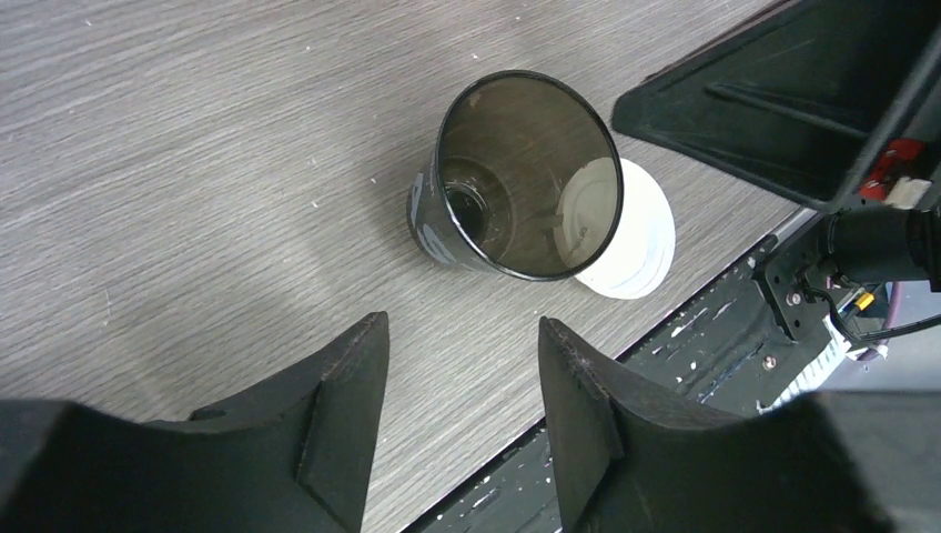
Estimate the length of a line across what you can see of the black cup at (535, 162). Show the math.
Real size ~ 8.7 cm
Edge pixels: (485, 270), (570, 88)
Size in pixels = sqrt((570 - 485)**2 + (270 - 88)**2) = 201 px
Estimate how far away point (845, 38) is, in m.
0.136
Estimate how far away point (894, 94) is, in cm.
12.9
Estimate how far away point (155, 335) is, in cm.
22.1
